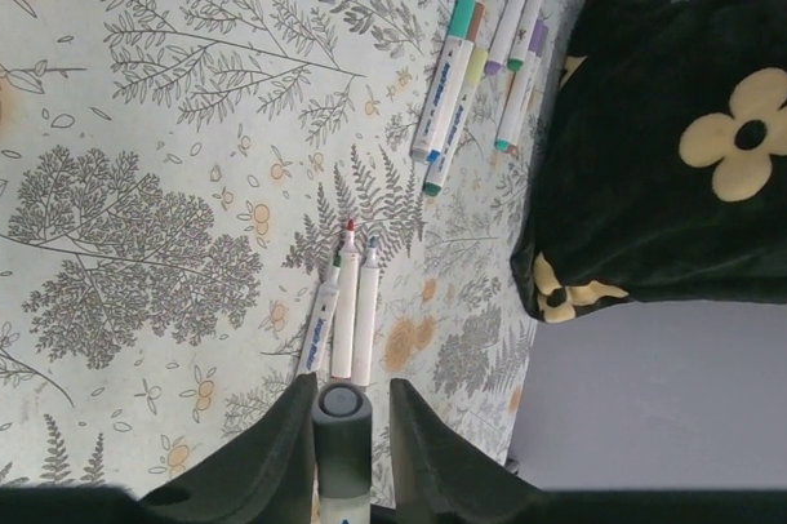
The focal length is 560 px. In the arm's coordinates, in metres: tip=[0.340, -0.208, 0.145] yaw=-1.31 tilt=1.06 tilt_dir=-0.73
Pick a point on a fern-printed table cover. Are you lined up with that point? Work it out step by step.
Fern-printed table cover: at (101, 161)
Where the gripper would land if it went straight down: (77, 292)
Offset right in the picture ≈ 0.018 m
Offset up in the picture ≈ 0.049 m
Picture right, in the arm's axes = (cos(yaw), sin(yaw)) = (cos(-1.31), sin(-1.31)) = (0.258, -0.966)
Picture up, in the arm's axes = (-sin(yaw), cos(yaw)) = (0.966, 0.258)
Move = offset right × picture right + offset up × picture up = 0.018 × (0.258, -0.966) + 0.049 × (0.966, 0.258) = (0.052, -0.005) m
Goal = tip + move = (0.340, -0.208) + (0.052, -0.005) = (0.392, -0.213) m
Length of the move = √(0.052² + (-0.005)²) = 0.052 m
Lined up (within 0.02 m)? 0.052 ≥ 0.02, so no
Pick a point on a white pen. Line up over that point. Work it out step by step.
White pen: at (519, 52)
Where the gripper would land if it went straight down: (77, 292)
Offset right in the picture ≈ 0.411 m
Offset up in the picture ≈ 0.112 m
Picture right, in the arm's axes = (cos(yaw), sin(yaw)) = (cos(-1.31), sin(-1.31)) = (0.258, -0.966)
Picture up, in the arm's axes = (-sin(yaw), cos(yaw)) = (0.966, 0.258)
Move = offset right × picture right + offset up × picture up = 0.411 × (0.258, -0.966) + 0.112 × (0.966, 0.258) = (0.214, -0.368) m
Goal = tip + move = (0.340, -0.208) + (0.214, -0.368) = (0.554, -0.576) m
Length of the move = √(0.214² + (-0.368)²) = 0.426 m
Lined up to begin with (within 0.02 m)? 0.426 ≥ 0.02, so no
